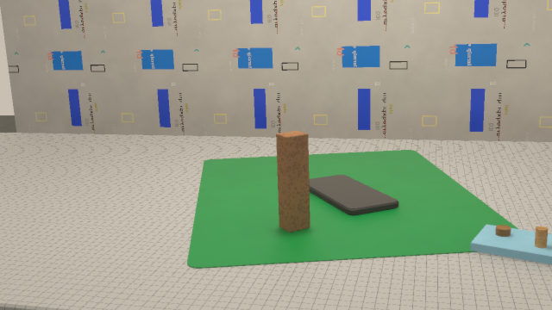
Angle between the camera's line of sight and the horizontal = 13 deg
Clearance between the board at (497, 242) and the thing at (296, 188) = 166 millimetres
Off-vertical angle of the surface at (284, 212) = 0 deg
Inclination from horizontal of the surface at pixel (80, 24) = 90 deg
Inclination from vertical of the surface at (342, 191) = 90 deg
